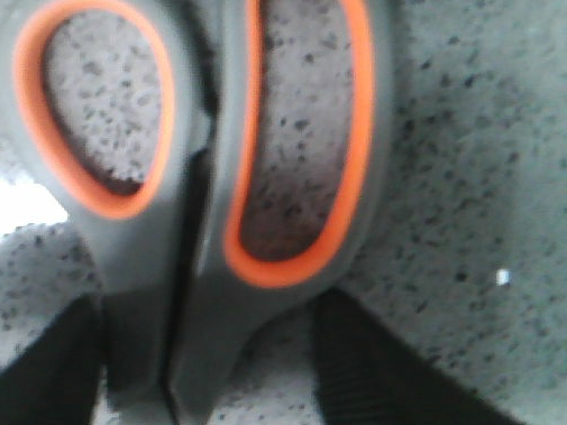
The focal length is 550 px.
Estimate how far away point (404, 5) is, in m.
0.11
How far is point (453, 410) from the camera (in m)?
0.07
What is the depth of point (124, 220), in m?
0.11
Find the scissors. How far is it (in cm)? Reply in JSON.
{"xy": [179, 326], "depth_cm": 11.7}
